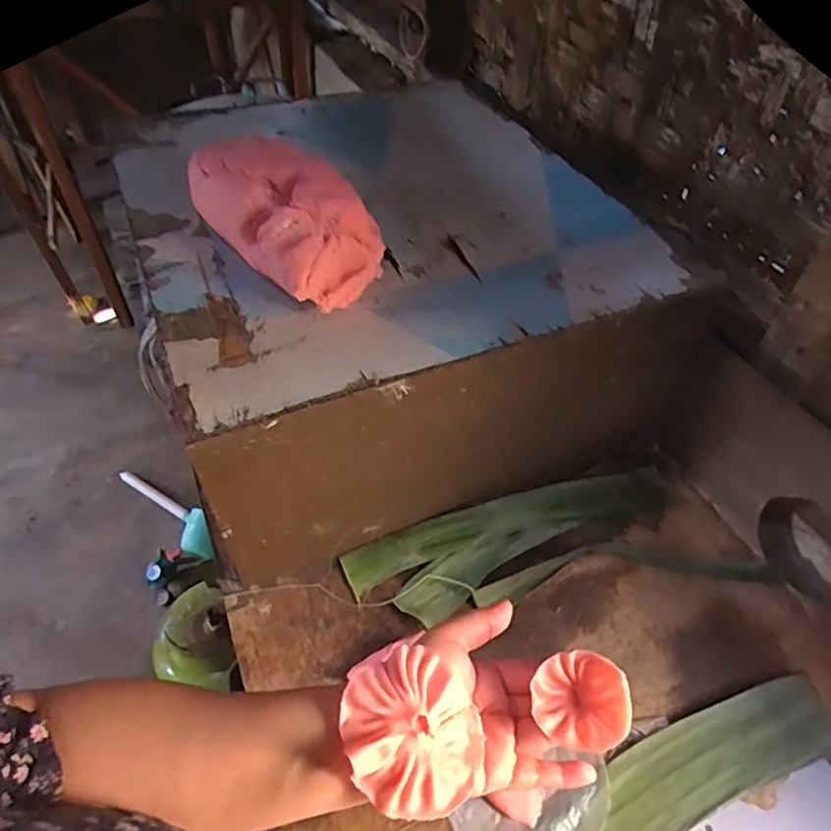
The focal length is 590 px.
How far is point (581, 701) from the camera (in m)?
0.318
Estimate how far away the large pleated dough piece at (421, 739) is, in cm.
30.4
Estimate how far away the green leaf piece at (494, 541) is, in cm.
65.0
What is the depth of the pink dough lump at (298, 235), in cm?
55.5
